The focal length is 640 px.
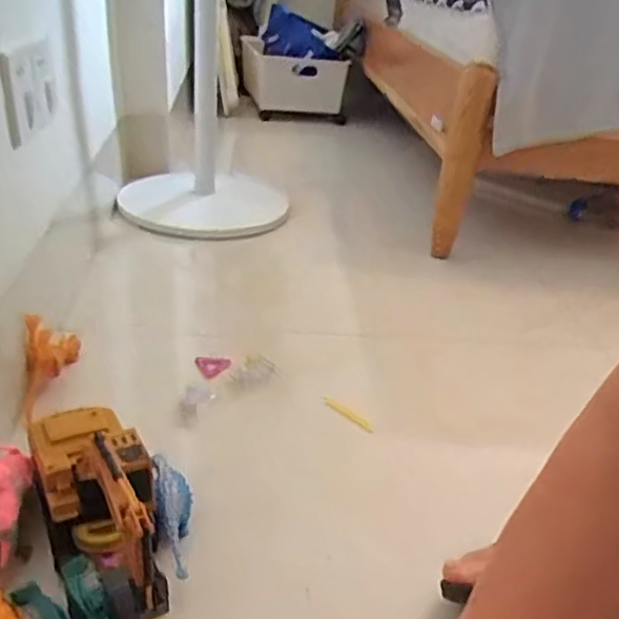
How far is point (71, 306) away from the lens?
38.39 inches

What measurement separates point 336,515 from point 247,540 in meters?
0.092

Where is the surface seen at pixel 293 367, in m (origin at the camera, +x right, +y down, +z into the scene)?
(-0.020, 0.075, 0.809)

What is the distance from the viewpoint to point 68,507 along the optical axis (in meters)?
0.506

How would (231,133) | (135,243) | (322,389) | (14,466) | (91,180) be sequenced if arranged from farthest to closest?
(231,133), (91,180), (135,243), (322,389), (14,466)

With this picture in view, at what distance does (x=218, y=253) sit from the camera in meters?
1.156

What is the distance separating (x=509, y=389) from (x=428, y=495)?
0.269 metres

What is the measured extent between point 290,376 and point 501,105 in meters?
0.598

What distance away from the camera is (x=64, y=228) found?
107.0 cm

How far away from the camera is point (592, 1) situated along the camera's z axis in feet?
3.560

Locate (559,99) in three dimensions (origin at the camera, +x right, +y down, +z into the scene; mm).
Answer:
(416, -345, 1095)

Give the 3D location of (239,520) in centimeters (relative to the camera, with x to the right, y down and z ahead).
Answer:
(-6.7, 20.1, 58.6)

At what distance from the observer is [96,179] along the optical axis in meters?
1.289

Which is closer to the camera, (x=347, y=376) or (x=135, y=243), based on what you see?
(x=347, y=376)

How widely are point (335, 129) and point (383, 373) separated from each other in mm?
1442

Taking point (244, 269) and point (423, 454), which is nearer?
point (423, 454)

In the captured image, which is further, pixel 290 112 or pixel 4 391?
pixel 290 112

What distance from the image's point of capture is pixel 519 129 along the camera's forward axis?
1.085 meters

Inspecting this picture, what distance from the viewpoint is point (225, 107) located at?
2.098 m

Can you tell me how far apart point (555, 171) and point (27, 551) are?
99.0cm

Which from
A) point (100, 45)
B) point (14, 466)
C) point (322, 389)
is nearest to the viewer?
point (14, 466)

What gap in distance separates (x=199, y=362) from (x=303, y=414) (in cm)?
15.5

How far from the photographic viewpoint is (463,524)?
571 mm
